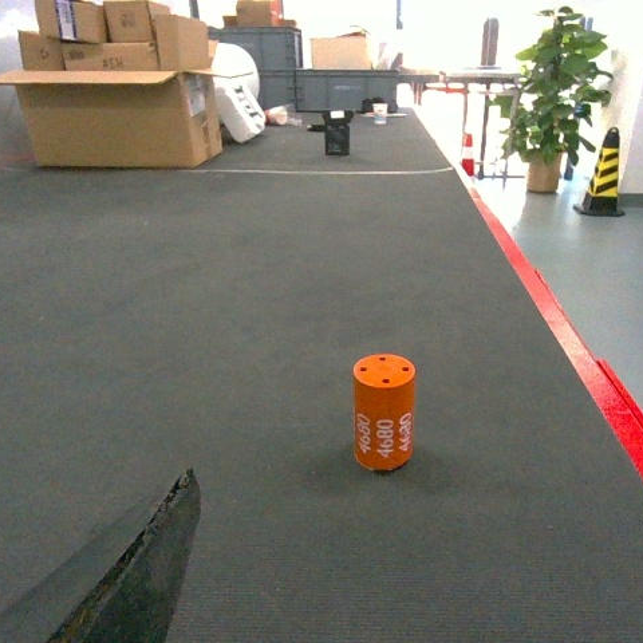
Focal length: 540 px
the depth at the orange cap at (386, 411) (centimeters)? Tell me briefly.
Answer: Measured from the camera, the orange cap at (386, 411) is 38.0 cm away.
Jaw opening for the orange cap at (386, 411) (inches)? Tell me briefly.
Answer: The orange cap at (386, 411) is roughly 1.7 in across.
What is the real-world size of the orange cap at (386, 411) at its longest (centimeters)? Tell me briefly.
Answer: The actual length of the orange cap at (386, 411) is close to 8.9 cm.
